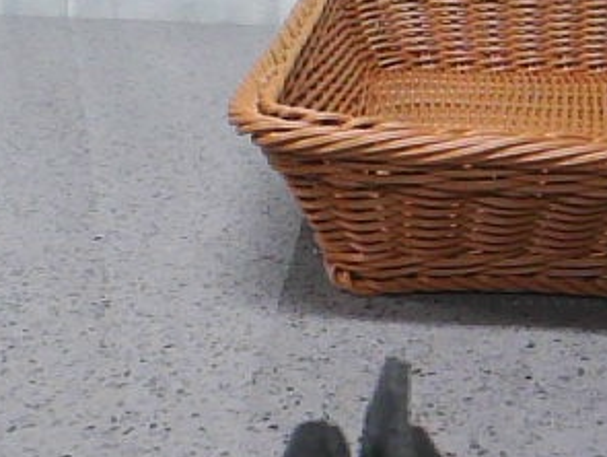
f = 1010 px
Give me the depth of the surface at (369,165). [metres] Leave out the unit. 0.299
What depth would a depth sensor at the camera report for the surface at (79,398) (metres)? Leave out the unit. 0.288
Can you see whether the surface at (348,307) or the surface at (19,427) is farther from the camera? surface at (348,307)
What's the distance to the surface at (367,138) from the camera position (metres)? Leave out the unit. 0.292
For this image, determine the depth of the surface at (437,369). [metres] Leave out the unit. 0.300
